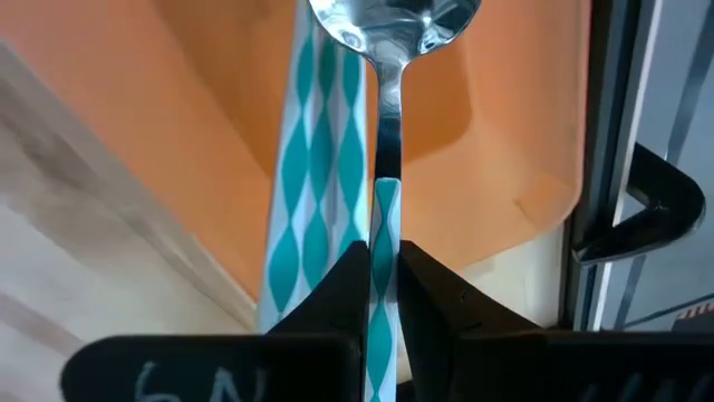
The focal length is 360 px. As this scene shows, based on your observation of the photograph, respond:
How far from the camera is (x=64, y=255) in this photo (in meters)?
0.18

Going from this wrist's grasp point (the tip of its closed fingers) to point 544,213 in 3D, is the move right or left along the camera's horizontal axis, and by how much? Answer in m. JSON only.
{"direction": "right", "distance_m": 0.066}

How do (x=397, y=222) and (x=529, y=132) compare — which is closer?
(x=397, y=222)

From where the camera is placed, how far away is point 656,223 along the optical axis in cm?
21.9

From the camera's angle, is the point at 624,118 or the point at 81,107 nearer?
the point at 81,107

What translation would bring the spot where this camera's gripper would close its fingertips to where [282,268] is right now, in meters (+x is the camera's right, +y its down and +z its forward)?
(-0.035, 0.006, 0.015)

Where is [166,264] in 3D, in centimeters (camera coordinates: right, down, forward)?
(-10.5, 3.7, 20.2)

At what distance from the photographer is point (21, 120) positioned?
0.14m

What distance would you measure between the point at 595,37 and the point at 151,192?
21.7 cm

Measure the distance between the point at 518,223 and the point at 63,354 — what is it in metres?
0.28

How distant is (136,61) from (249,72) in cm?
4.3

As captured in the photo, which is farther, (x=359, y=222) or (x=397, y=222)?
(x=359, y=222)

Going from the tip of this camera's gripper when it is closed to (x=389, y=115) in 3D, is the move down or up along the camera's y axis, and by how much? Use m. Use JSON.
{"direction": "up", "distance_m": 0.040}

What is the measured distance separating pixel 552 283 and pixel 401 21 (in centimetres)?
26.6

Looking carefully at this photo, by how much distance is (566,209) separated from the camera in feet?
0.47

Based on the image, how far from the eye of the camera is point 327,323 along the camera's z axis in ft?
0.20

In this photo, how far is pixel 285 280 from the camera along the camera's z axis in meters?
0.12

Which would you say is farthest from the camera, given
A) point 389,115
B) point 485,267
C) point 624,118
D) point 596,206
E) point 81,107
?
point 485,267

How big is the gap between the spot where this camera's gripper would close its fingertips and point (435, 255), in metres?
0.05

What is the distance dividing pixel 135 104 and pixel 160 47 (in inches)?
1.07

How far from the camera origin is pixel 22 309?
0.20 m

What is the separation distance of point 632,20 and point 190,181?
212mm

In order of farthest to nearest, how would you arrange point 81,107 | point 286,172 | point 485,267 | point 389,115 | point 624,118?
point 485,267, point 624,118, point 81,107, point 286,172, point 389,115

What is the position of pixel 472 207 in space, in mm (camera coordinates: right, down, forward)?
(50, 4, 155)

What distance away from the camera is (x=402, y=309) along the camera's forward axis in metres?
0.10

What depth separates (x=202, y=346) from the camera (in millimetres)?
34

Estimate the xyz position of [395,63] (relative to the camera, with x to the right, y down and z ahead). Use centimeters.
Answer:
(1.1, -3.5, 9.4)
